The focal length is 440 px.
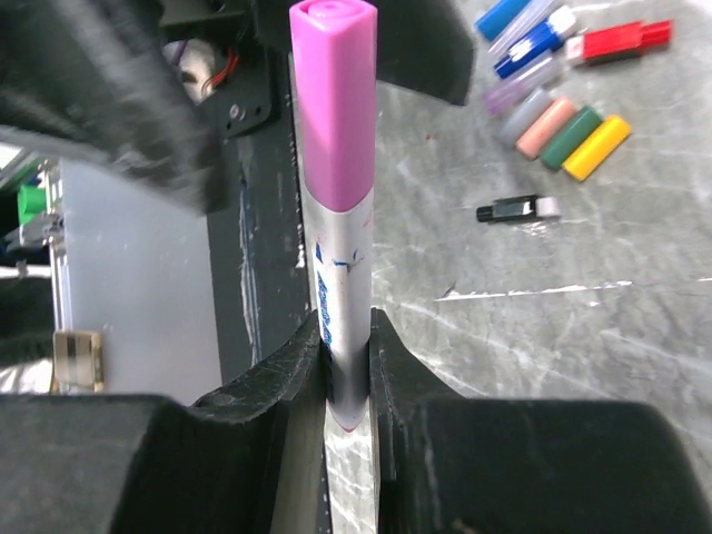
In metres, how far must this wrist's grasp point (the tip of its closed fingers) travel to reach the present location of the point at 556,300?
0.126

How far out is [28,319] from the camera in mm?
974

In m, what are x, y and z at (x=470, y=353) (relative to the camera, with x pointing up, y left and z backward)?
(-0.051, -0.061, -0.252)

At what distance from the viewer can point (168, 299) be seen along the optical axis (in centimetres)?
45.4

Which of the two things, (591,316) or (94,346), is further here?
(94,346)

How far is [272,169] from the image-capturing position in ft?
1.153

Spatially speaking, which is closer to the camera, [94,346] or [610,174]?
[610,174]

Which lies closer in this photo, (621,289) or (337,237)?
(337,237)

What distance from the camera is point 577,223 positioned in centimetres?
21.5

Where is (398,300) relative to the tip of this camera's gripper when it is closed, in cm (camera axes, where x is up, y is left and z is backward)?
(-0.5, -2.8, -13.2)

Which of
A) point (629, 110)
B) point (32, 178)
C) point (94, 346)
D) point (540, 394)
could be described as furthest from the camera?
point (32, 178)

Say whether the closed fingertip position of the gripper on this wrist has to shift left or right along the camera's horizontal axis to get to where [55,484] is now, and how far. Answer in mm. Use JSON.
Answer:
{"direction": "left", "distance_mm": 16}

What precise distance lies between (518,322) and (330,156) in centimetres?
19.2

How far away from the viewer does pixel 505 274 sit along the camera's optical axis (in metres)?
0.238

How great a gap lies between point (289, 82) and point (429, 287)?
19.8cm

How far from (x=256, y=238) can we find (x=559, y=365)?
0.813ft

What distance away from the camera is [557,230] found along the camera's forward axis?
0.221 metres

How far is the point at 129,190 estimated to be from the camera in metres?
0.511

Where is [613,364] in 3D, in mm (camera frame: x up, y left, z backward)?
(-47, -119, -206)

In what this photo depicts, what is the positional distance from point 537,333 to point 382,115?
0.547 ft

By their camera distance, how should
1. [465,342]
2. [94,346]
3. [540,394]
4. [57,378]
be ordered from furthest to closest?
[57,378] → [94,346] → [465,342] → [540,394]

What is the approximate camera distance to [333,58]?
0.194 feet

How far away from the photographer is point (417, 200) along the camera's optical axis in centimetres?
27.1

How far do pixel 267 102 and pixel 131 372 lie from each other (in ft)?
1.194

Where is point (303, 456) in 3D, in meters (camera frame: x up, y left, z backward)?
(-0.037, 0.012, -0.083)

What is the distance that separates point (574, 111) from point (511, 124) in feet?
0.097

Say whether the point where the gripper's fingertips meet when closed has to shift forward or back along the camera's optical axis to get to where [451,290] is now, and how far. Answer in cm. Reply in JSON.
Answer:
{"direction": "forward", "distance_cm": 10.9}
